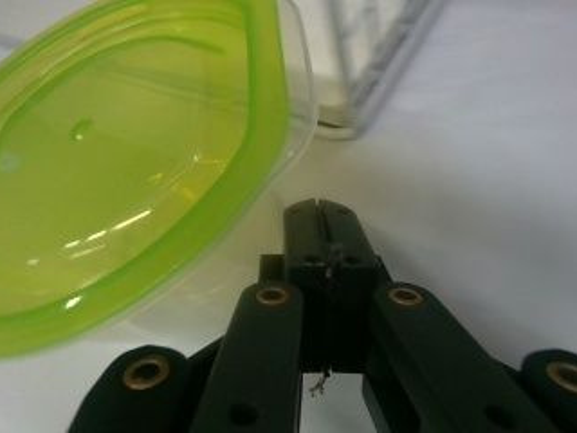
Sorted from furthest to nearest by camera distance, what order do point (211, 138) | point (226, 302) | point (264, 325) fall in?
point (211, 138) > point (226, 302) > point (264, 325)

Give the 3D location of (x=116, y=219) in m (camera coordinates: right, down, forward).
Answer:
(-0.067, 0.001, 0.151)

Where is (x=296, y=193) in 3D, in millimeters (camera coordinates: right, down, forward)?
(3, -7, 127)

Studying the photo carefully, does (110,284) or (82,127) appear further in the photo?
(82,127)

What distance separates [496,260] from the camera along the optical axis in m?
0.110

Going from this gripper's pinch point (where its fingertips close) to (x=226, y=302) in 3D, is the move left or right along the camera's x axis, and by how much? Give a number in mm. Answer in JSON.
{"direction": "left", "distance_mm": 23}

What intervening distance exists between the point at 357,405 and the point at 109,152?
0.146 meters

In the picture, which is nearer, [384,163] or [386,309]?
[386,309]

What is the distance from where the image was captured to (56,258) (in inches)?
5.90

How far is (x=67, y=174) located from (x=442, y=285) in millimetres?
161

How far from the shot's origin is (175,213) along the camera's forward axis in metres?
0.139

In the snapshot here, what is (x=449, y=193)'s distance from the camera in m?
0.123

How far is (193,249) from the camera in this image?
0.399 ft

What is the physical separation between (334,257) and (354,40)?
0.340 feet

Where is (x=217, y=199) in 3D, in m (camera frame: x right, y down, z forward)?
(-0.024, -0.006, 0.131)

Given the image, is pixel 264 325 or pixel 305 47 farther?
pixel 305 47

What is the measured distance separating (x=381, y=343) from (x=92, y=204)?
0.452 feet

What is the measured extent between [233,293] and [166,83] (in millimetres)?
118

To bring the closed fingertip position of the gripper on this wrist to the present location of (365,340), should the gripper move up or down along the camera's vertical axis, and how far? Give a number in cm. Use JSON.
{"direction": "down", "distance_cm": 1.8}

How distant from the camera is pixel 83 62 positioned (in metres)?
0.202

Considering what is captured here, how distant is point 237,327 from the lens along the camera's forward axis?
0.209 ft

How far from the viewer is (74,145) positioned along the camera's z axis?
18.0 centimetres

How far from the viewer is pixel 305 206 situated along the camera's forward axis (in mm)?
101

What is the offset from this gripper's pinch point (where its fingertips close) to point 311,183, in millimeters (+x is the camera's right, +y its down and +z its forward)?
(2, -18, 21)

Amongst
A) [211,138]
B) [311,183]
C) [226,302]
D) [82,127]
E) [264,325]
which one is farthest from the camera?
[82,127]

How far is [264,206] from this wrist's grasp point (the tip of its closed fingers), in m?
0.023

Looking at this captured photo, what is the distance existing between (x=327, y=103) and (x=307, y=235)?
2.69 inches
